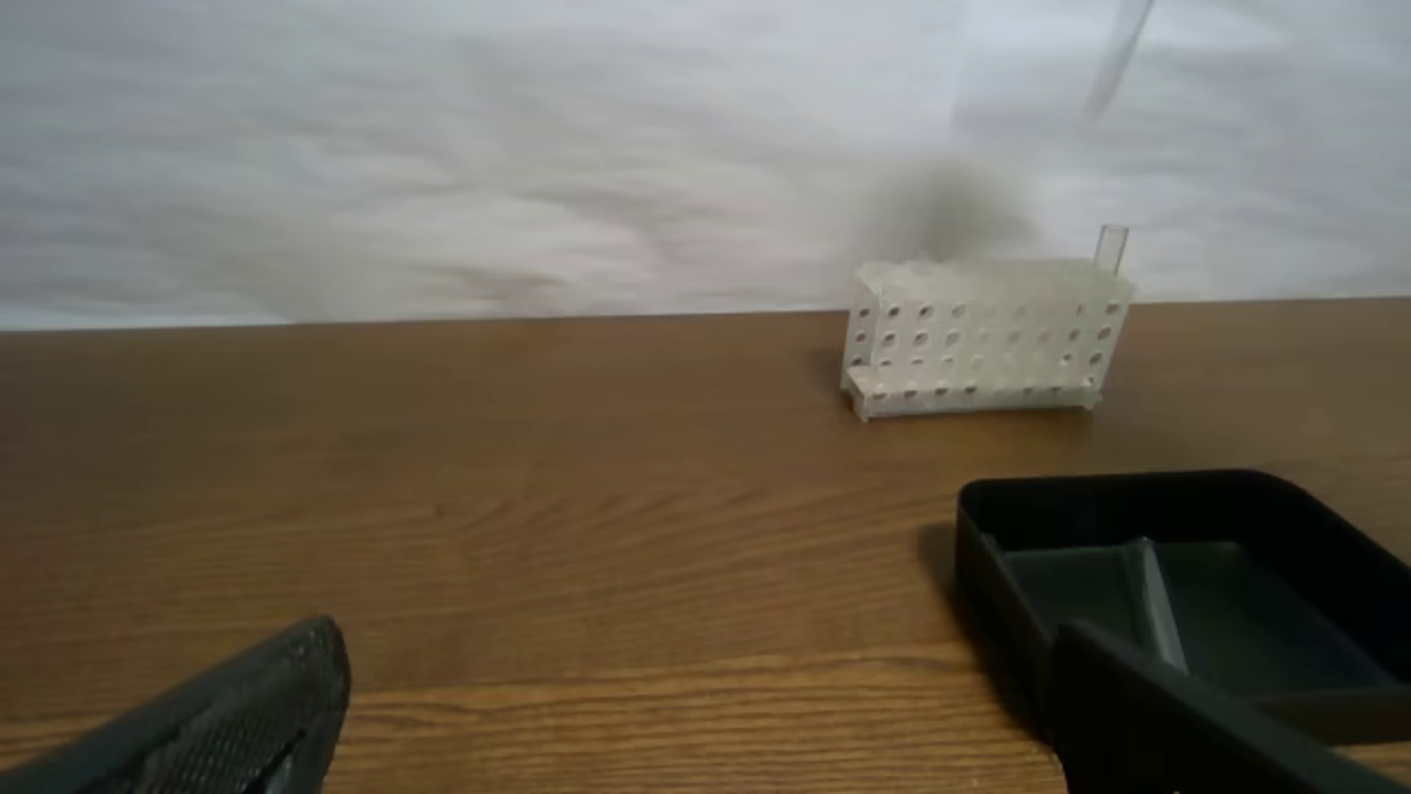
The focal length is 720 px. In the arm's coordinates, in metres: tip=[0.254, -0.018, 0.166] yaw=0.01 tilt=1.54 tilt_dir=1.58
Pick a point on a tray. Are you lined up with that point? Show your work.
Tray: pixel (1167, 596)
Going straight down, the gripper lands: below the image
Error right in the image ≈ 0.227 m
Error up in the image ≈ 0.206 m
Image right, in the arm's axes = (cos(yaw), sin(yaw)) = (cos(0.01), sin(0.01)) = (1.000, 0.010)
Image up, in the arm's axes = (-sin(yaw), cos(yaw)) = (-0.010, 1.000)
Move = error right × image right + error up × image up = 0.227 × (1.000, 0.010) + 0.206 × (-0.010, 1.000) = (0.225, 0.208) m
New position = tip + move = (0.254, -0.018) + (0.225, 0.208) = (0.479, 0.190) m
Length of the move = √(0.225² + 0.208²) = 0.306 m
Lined up (within 0.02 m)? 0.306 ≥ 0.02, so no
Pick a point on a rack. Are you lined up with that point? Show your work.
Rack: pixel (984, 342)
Going straight down, the gripper lands: below the image
Error right in the image ≈ 0.178 m
Error up in the image ≈ 0.381 m
Image right, in the arm's axes = (cos(yaw), sin(yaw)) = (cos(0.01), sin(0.01)) = (1.000, 0.010)
Image up, in the arm's axes = (-sin(yaw), cos(yaw)) = (-0.010, 1.000)
Move = error right × image right + error up × image up = 0.178 × (1.000, 0.010) + 0.381 × (-0.010, 1.000) = (0.174, 0.383) m
New position = tip + move = (0.254, -0.018) + (0.174, 0.383) = (0.428, 0.365) m
Length of the move = √(0.174² + 0.383²) = 0.421 m
Lined up (within 0.02 m)? 0.421 ≥ 0.02, so no
